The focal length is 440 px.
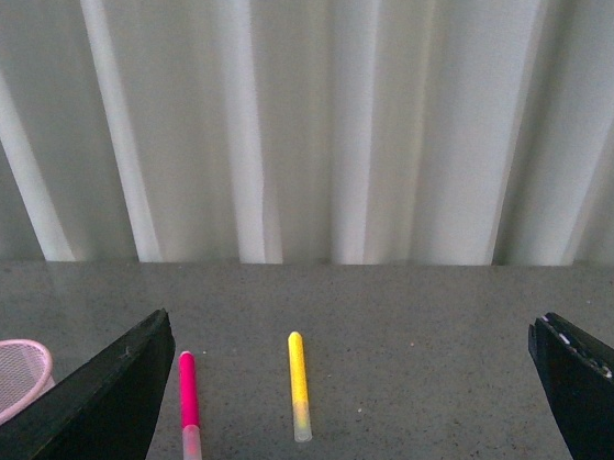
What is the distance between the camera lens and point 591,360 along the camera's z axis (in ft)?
0.261

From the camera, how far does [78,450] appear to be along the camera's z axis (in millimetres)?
68

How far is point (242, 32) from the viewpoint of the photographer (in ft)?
1.572

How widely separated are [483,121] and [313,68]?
22.6 cm

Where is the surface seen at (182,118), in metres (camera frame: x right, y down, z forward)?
(-0.166, -0.150, 0.585)

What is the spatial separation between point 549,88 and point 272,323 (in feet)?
1.498

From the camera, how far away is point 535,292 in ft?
1.927

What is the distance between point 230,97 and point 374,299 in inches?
12.61

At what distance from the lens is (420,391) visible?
446 mm

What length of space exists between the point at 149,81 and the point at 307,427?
435 millimetres

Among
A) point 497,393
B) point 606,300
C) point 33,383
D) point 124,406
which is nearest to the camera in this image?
point 124,406

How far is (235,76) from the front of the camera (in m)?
0.524

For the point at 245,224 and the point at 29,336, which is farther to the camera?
the point at 245,224

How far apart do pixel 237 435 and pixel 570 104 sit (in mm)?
540

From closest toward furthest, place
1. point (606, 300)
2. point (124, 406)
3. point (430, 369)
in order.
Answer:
1. point (124, 406)
2. point (430, 369)
3. point (606, 300)

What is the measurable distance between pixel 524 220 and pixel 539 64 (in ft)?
0.750

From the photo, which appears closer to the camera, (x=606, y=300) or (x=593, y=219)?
(x=606, y=300)

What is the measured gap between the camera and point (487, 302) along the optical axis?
572 mm

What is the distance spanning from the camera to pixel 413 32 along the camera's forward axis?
512 millimetres

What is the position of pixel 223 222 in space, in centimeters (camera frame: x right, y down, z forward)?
(-13.0, -1.2, 68.4)

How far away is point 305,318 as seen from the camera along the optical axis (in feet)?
1.803

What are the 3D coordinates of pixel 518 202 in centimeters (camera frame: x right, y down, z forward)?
(31.1, -4.0, 63.8)
